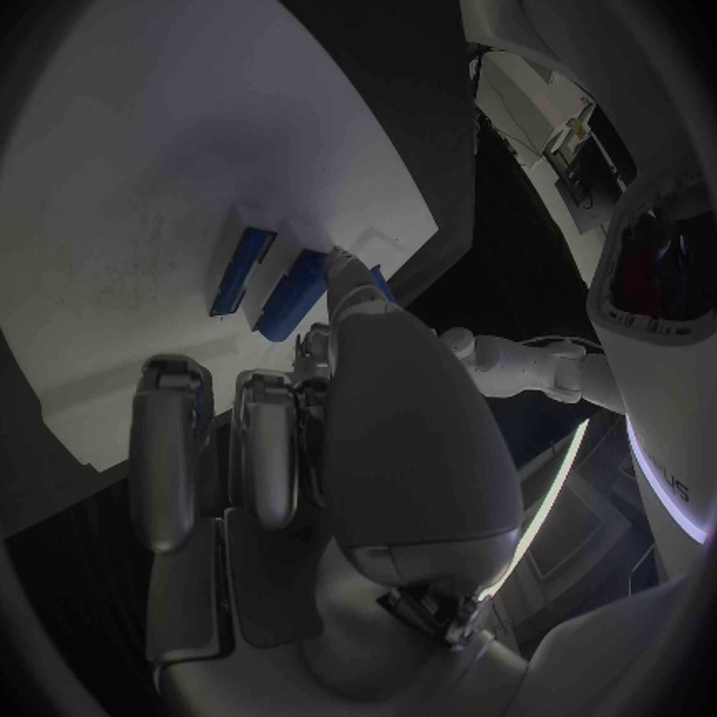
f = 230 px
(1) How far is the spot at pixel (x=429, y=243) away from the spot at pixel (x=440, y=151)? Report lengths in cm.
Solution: Around 17.6 cm.
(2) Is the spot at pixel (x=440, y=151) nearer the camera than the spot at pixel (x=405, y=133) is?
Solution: No
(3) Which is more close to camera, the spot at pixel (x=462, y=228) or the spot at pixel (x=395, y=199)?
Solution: The spot at pixel (x=395, y=199) is closer to the camera.
